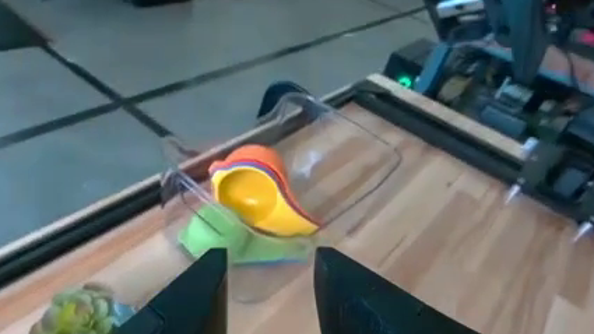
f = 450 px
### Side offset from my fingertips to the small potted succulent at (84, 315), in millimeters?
Left by 116 millimeters.

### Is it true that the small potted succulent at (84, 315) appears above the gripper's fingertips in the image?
No.

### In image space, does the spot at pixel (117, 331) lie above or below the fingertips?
Below.

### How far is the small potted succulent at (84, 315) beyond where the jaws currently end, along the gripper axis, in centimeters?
~17.0 centimeters.

